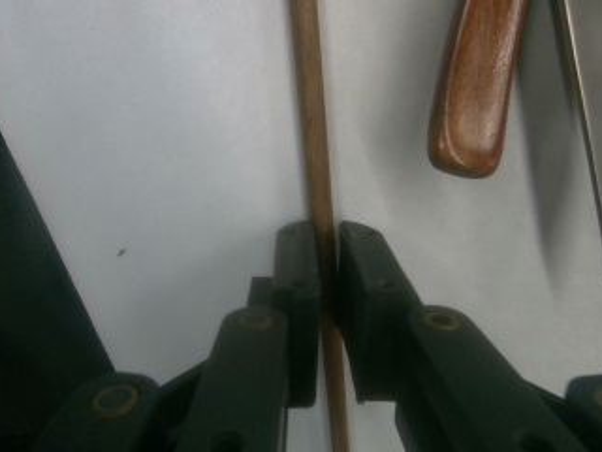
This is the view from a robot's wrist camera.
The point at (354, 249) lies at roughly 0.082m from the camera.
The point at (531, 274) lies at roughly 0.115m from the camera.
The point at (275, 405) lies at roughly 0.050m from the camera.
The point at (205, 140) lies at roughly 0.103m from the camera.
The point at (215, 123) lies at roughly 0.103m from the camera.
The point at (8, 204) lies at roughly 0.142m from the camera.
